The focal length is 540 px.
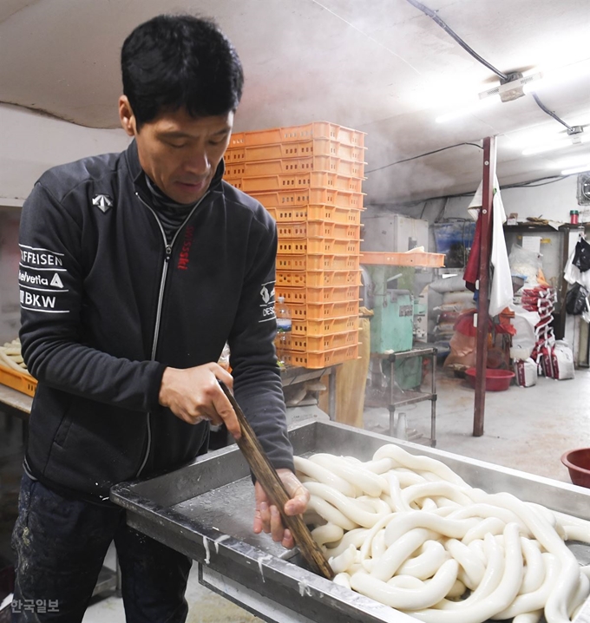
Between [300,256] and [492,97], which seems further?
[492,97]

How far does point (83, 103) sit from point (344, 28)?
64.7 inches

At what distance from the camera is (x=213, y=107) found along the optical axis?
39.2 inches

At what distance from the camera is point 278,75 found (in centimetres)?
352

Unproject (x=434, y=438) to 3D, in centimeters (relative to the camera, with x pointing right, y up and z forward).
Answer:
(119, -109, 460)

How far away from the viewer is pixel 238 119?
429 centimetres

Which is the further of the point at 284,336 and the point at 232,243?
the point at 284,336

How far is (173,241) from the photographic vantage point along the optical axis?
4.10 feet

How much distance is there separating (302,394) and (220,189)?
81.5 inches

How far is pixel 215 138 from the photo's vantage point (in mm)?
1062

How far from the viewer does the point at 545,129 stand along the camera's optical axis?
5.72 metres

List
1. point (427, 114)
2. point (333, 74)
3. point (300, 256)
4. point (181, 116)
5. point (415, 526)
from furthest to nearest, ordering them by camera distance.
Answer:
point (427, 114), point (333, 74), point (300, 256), point (415, 526), point (181, 116)

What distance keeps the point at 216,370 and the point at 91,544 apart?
61 centimetres

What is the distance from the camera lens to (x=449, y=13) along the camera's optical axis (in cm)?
300

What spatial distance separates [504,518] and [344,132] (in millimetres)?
2380

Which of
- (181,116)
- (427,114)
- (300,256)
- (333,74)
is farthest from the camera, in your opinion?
(427,114)

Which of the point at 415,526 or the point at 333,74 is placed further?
the point at 333,74

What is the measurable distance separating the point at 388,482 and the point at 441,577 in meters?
0.36

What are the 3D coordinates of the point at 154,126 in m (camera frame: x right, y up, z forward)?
(-0.27, 0.35, 1.02)

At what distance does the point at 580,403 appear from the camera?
6090 mm

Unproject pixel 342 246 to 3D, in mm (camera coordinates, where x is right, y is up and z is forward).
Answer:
(281, 384, 3184)

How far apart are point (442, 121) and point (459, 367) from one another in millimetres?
3402

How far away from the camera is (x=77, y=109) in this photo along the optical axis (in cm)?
338
